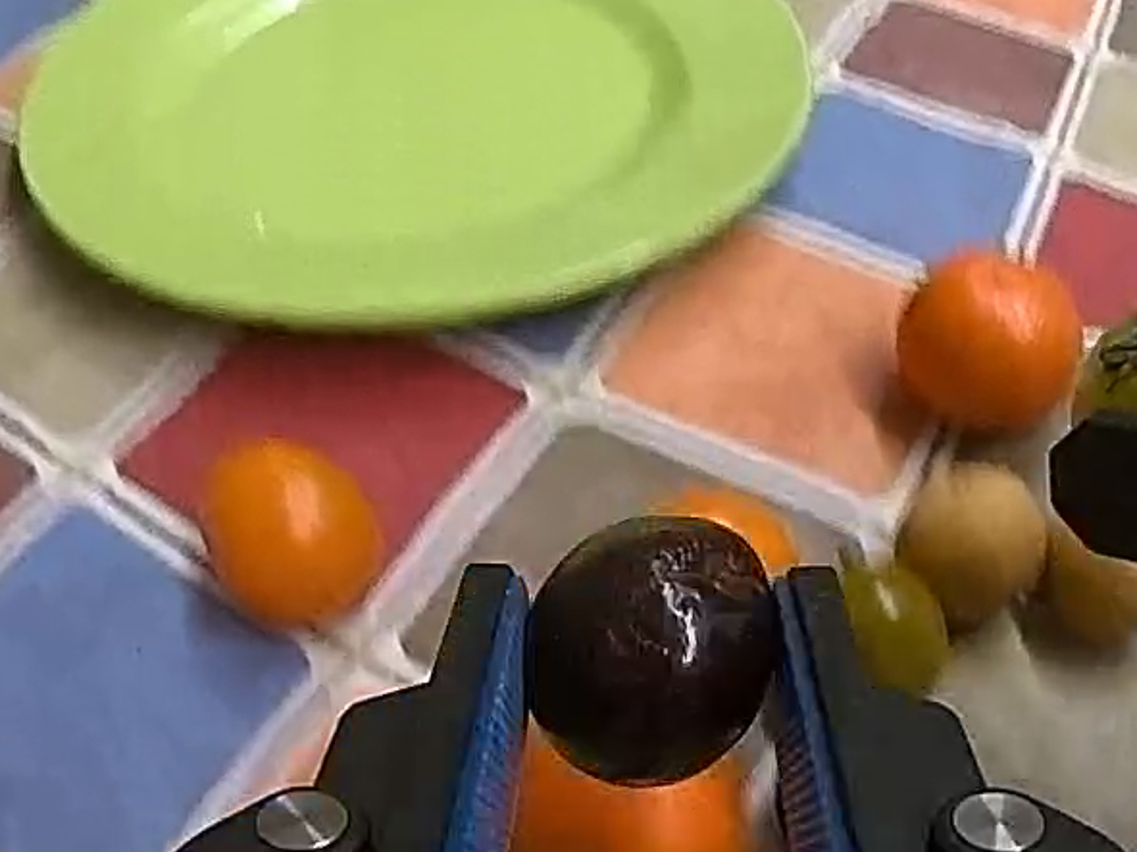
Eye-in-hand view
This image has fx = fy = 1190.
deeper of the orange fruit @ 291,535 and the dark purple fruit @ 655,629	orange fruit
range to the green plate @ 387,110 (meters)	0.321
the dark purple fruit @ 655,629 span across (meters)	0.024
line length the green plate @ 387,110 to the orange fruit @ 291,535 (meters)	0.159
